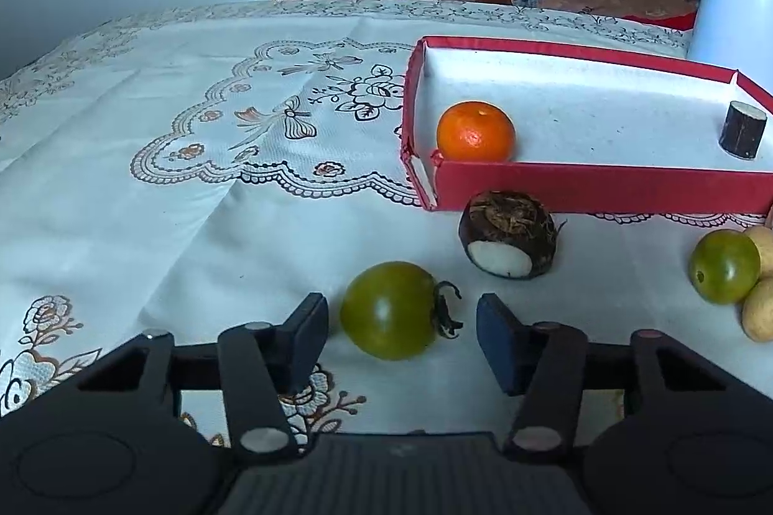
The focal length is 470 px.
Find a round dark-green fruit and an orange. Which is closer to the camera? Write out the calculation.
Round dark-green fruit: at (395, 310), depth ≈ 14.6 cm
Orange: at (474, 130), depth ≈ 24.0 cm
Depths: 14.6 < 24.0
Answer: round dark-green fruit
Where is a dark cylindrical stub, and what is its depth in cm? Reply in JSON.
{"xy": [744, 125], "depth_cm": 27.1}
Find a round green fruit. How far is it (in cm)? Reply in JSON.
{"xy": [723, 268], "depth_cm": 16.5}
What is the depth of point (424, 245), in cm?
21.3
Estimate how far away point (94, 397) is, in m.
0.06
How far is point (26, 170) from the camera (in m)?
0.26
